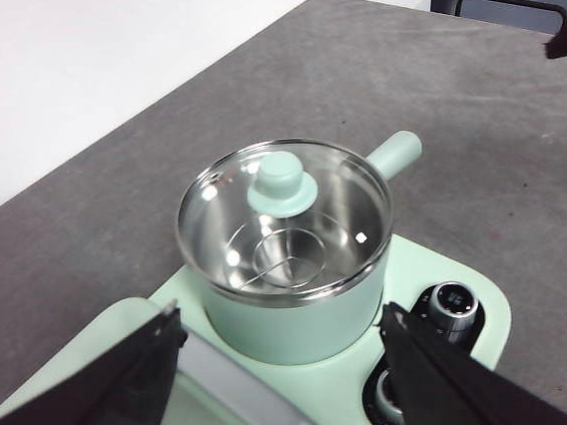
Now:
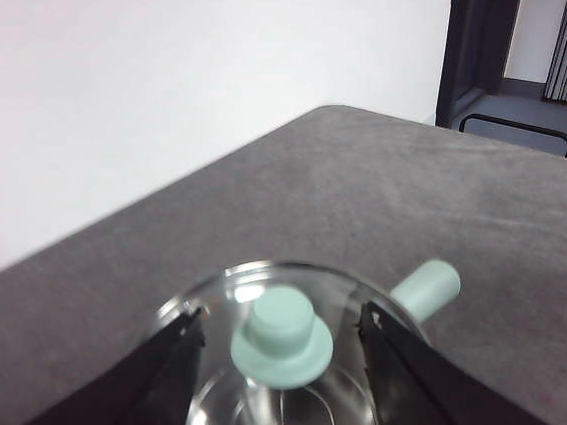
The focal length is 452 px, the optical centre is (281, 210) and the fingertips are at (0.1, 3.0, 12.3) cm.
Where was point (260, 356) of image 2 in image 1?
[266, 199]
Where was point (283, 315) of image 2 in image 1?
[280, 167]
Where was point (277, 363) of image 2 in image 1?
[278, 202]
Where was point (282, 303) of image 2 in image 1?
[279, 160]
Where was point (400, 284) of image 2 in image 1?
[374, 151]
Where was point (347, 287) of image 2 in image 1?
[330, 155]
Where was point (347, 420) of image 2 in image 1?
[333, 247]
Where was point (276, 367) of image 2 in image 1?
[277, 205]
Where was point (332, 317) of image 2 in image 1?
[318, 176]
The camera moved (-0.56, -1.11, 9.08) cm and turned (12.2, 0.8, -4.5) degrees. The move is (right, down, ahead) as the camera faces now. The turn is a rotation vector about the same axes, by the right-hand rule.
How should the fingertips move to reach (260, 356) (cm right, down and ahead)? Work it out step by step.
Match in image 1: (266, 199)
Lens distortion: small
With the camera's turn undone = (266, 199) rotated by (-12.2, -0.8, 4.5) degrees = (256, 295)
Parallax in y = 295 − 356 = -61 px
Pixels from centre = 295 − 210 = 85 px
Depth = (focal length × move down − pixels from centre × move ahead) ÷ parallax = (452 × (-1.11) − 85 × 9.08) ÷ (-61) = (-501.72 − 771.8) ÷ (-61) = -1273.52 ÷ (-61) = 20.9 cm
Right of the camera = (x − centre x) × depth ÷ focal length = (260 − 281) × 20.9 ÷ 452 = -1.0 cm
Down from the camera = (y − centre y) × depth ÷ focal length = (356 − 210) × 20.9 ÷ 452 = 6.8 cm
From the fingertips = (right, down, depth) − fingertips = (-1.0, 6.8, 20.9) − (0.1, 3.0, 12.3) = (-1.1, 3.8, 8.6) cm
Between the fingers? no
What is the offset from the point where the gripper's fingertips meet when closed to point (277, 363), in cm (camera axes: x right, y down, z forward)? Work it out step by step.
Match in image 1: (278, 202)
Lens distortion: small
With the camera's turn undone = (278, 202) rotated by (-12.2, -0.8, 4.5) degrees = (268, 299)
Parallax in y = 299 − 363 = -64 px
Pixels from centre = 299 − 210 = 89 px
Depth = (focal length × move down − pixels from centre × move ahead) ÷ parallax = (452 × (-1.11) − 89 × 9.08) ÷ (-64) = (-501.72 − 808.12) ÷ (-64) = -1309.84 ÷ (-64) = 20.5 cm
Right of the camera = (x − centre x) × depth ÷ focal length = (277 − 281) × 20.5 ÷ 452 = -0.2 cm
Down from the camera = (y − centre y) × depth ÷ focal length = (363 − 210) × 20.5 ÷ 452 = 6.9 cm
From the fingertips = (right, down, depth) − fingertips = (-0.2, 6.9, 20.5) − (0.1, 3.0, 12.3) = (-0.3, 3.9, 8.2) cm
Between the fingers? no
